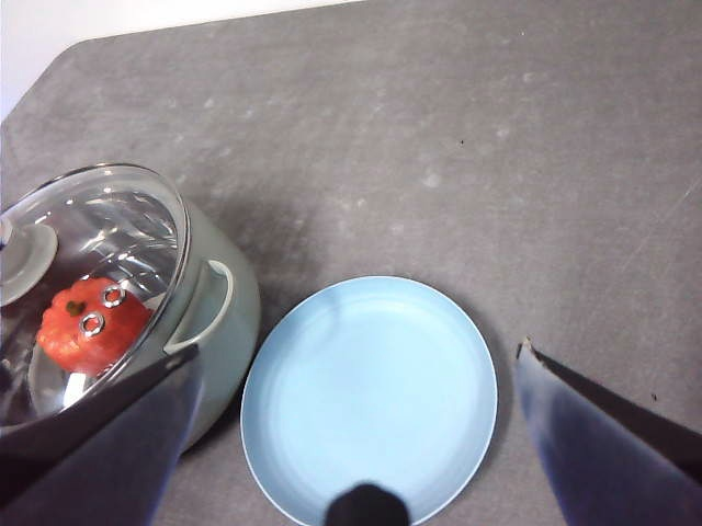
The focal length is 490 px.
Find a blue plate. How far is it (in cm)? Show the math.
Location: (371, 388)
Opposite edges: (243, 403), (496, 397)
Span in the image = √((496 − 243)² + (403 − 397)²) = 253 px
True span ≈ 19.8 cm
Depth = focal length × true span ÷ span in the image = 490 × 19.8 ÷ 253 = 38.3 cm
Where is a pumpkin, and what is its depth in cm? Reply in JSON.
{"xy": [93, 320], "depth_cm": 38.4}
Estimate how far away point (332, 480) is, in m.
0.368
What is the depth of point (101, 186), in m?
0.435
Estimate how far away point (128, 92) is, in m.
0.771
